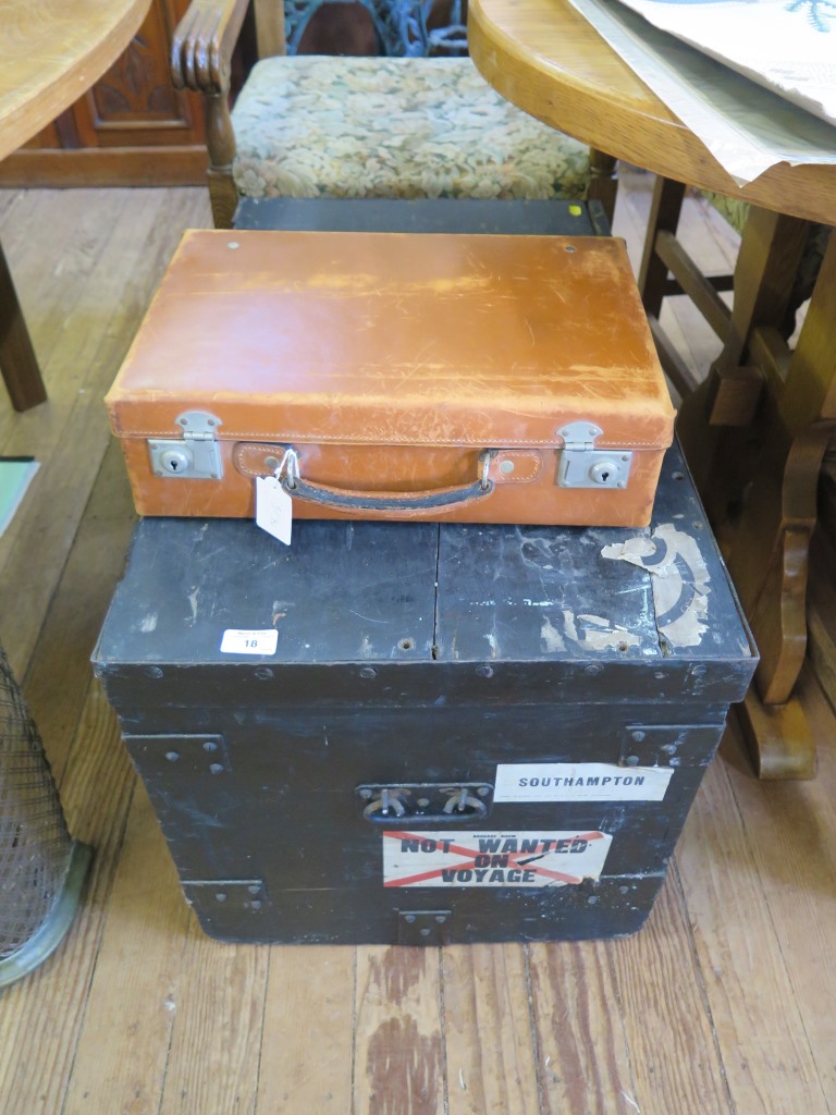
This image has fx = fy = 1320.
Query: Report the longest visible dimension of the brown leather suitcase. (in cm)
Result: 40
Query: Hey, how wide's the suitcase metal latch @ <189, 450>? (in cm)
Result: 5
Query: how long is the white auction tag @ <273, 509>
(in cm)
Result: 5
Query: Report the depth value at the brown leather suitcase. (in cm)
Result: 95
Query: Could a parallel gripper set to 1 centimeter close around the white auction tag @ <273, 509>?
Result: no
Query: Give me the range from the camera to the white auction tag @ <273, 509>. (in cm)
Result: 97
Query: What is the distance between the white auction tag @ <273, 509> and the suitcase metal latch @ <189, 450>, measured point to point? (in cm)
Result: 7
